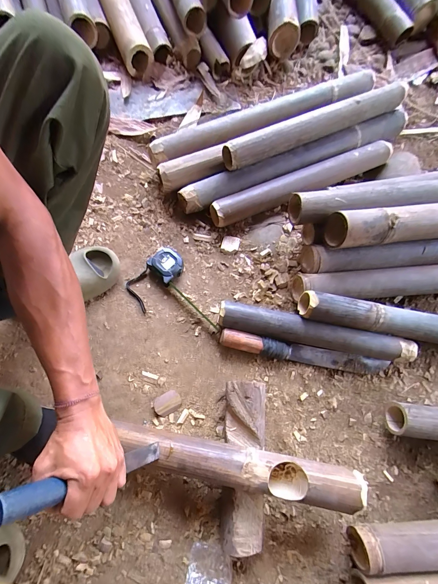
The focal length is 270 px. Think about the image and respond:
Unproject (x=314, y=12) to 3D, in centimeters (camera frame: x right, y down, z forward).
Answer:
(26.5, -80.5, 95.1)

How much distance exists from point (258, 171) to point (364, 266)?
12.40 inches

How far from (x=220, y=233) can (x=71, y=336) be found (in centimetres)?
44.6

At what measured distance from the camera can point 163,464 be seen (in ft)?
1.229

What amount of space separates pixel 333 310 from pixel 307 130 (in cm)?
41.5

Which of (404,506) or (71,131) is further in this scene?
(404,506)

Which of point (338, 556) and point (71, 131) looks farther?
point (338, 556)

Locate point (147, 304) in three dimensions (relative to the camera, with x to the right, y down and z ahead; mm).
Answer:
(-160, 36, 560)

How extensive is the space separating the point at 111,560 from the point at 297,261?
681mm

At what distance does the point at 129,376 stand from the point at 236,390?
21.4cm

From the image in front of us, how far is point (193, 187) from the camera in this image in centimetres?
63.2

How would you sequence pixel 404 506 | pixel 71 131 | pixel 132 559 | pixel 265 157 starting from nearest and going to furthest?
pixel 71 131 < pixel 132 559 < pixel 404 506 < pixel 265 157

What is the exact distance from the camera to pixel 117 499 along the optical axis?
408 mm

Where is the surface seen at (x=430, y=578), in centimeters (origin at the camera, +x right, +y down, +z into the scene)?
(32.1, 44.6, 38.6)

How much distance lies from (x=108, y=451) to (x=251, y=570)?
14.57 inches

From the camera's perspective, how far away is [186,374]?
516 mm

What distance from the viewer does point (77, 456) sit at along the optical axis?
0.242 metres

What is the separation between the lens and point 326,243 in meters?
0.573

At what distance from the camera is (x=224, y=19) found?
0.751 m

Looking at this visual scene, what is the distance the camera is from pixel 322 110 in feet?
2.264

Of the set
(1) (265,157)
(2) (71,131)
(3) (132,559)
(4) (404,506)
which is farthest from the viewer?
(1) (265,157)

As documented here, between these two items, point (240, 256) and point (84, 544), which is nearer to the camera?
point (84, 544)

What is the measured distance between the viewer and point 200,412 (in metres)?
0.490
